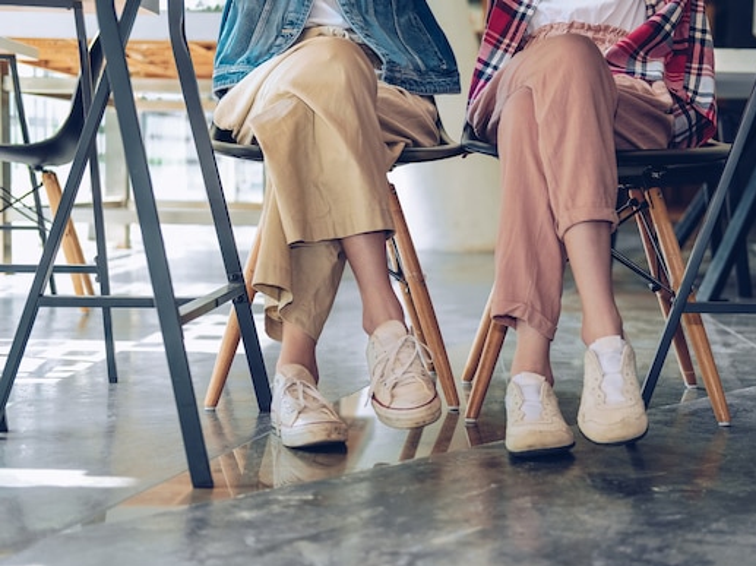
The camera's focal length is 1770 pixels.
**Longest visible extent of the wooden stool leg seen at <689, 319>? Roughly is fine. Don't use digits.**
Forty centimetres

**check: width of the beige wide-leg pants seen at <319, 164> < 20 centimetres? Write 1 for yes and 0 for no.**
0

**Can I get the width of the wooden stool leg seen at <689, 319>? Roughly is fine. Don't use digits.**
Three centimetres

